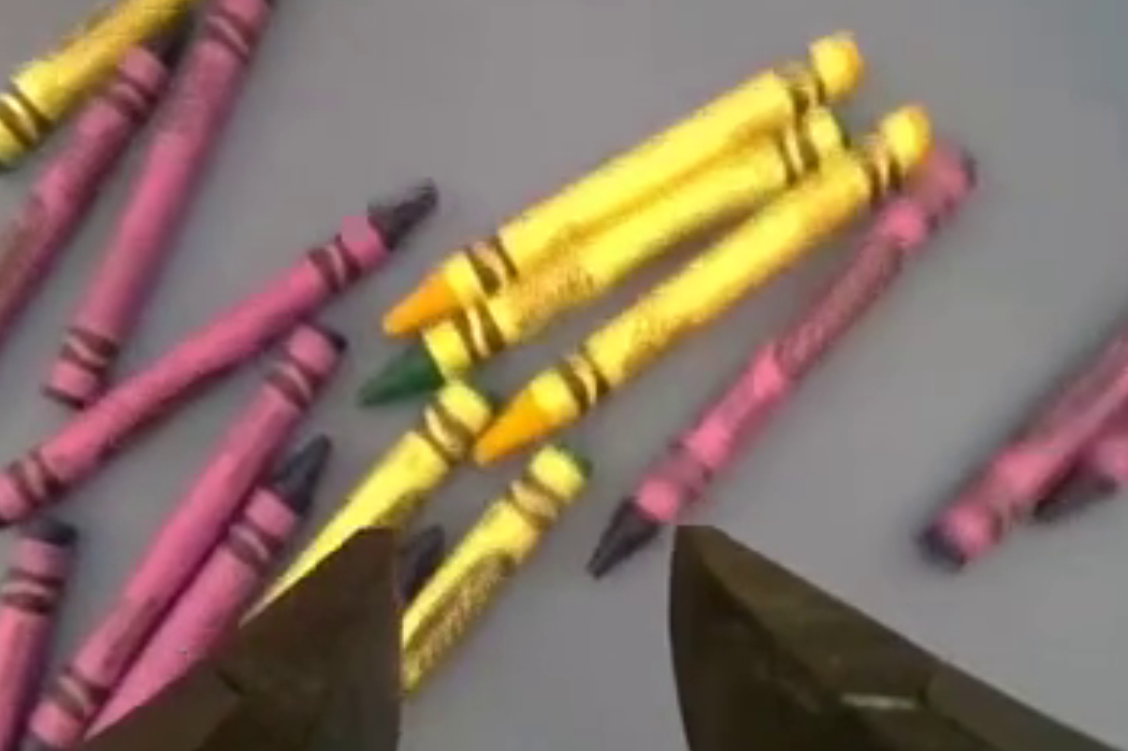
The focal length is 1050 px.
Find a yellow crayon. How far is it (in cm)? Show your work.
Location: (784, 230)
Edges: (477, 452), (929, 125)
Size in pixels = sqrt((929 - 477)^2 + (452 - 125)^2) = 558 px
Real size ≈ 9.2 cm
Distance from the camera = focal length * real size / size in pixels = 1050 * 9.2 / 558 = 17.3 cm
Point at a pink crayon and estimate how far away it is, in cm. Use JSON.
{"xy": [46, 472], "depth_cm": 17.0}
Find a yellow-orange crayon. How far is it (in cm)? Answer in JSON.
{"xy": [53, 82], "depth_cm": 18.2}
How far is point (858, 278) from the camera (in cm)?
17.0
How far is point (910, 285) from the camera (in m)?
0.174
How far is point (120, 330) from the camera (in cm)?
17.6
